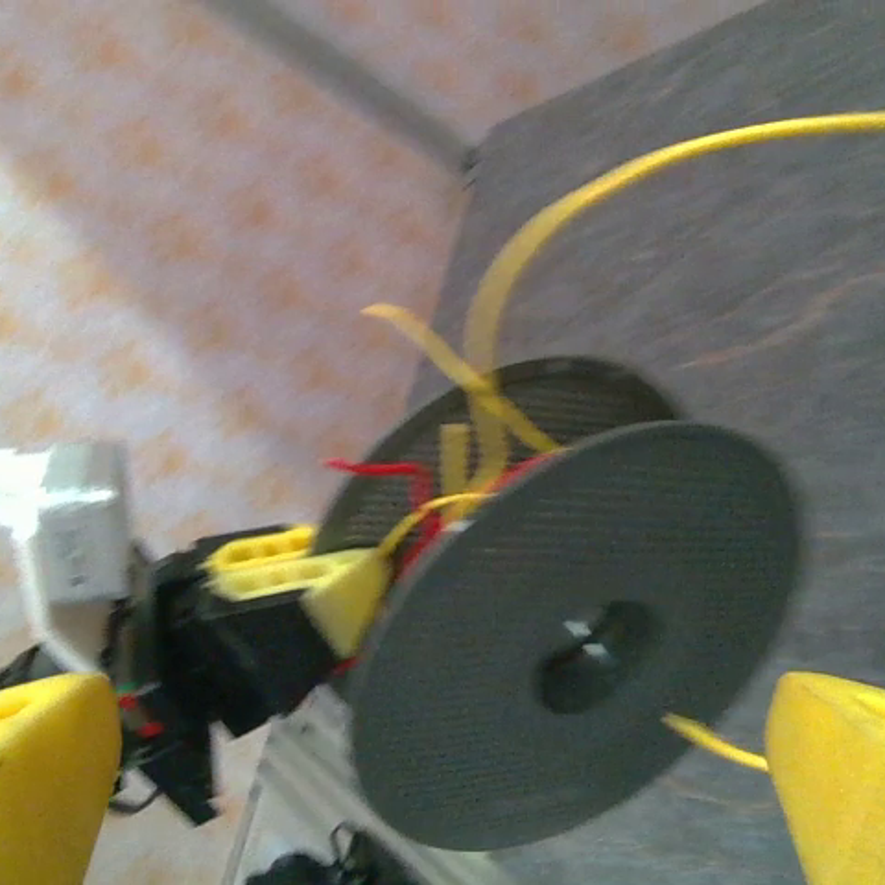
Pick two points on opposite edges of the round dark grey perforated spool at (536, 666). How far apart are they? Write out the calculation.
True size ~ 18.7 cm
Endpoints: (369, 798), (781, 475)
Apparent size = sqrt((781 - 369)**2 + (798 - 475)**2) = 524 px
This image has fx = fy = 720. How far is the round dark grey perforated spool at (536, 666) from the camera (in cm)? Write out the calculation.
Distance from the camera = focal length * true size / apparent size = 720 * 18.7 / 524 = 25.7 cm
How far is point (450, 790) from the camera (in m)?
0.267
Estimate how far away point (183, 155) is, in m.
0.735
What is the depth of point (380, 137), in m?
0.868
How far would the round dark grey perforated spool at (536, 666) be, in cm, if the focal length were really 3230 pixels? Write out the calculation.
Distance from the camera = focal length * true size / apparent size = 3230 * 18.7 / 524 = 115.3 cm
